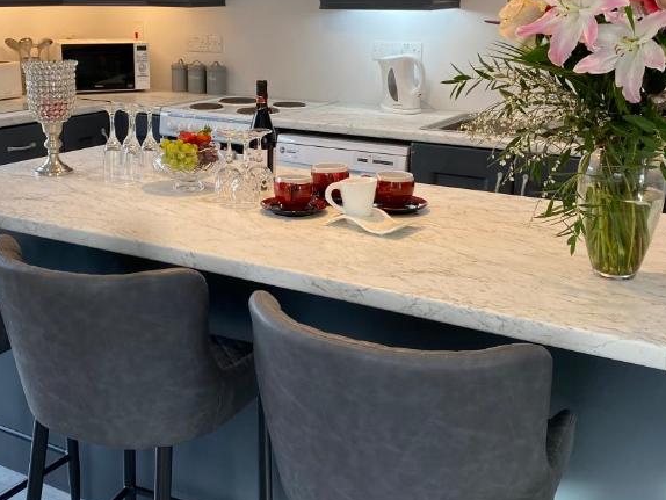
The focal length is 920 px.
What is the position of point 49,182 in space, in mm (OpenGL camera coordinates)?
(-830, 195, -2617)

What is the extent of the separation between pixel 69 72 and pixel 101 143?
2.17 metres

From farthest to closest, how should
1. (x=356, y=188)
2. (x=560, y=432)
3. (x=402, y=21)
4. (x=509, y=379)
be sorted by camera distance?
(x=402, y=21) → (x=356, y=188) → (x=560, y=432) → (x=509, y=379)

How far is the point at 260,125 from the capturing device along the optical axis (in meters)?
2.57

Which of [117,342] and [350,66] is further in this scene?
[350,66]

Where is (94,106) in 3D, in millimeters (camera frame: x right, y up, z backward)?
(-1196, 719, -4474)

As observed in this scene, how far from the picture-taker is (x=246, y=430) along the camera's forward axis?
2403mm

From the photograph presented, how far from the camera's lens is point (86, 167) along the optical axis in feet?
9.29

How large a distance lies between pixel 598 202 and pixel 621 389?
393 mm

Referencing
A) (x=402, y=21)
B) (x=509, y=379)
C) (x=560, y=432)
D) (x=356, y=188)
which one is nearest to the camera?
(x=509, y=379)

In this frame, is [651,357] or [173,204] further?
[173,204]

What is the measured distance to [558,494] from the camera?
2.05m

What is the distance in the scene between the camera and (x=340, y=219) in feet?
7.43

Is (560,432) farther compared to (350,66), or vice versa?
(350,66)

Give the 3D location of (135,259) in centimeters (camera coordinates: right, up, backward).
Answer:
(-52, -2, -237)

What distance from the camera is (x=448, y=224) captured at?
2.26 m

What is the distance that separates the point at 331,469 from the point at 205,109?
3201 mm

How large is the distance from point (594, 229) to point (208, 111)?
114 inches

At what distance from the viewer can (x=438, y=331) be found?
2.01 m

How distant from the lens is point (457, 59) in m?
4.44

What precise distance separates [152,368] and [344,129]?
93.2 inches

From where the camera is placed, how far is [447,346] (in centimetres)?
202

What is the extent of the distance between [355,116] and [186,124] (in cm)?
86
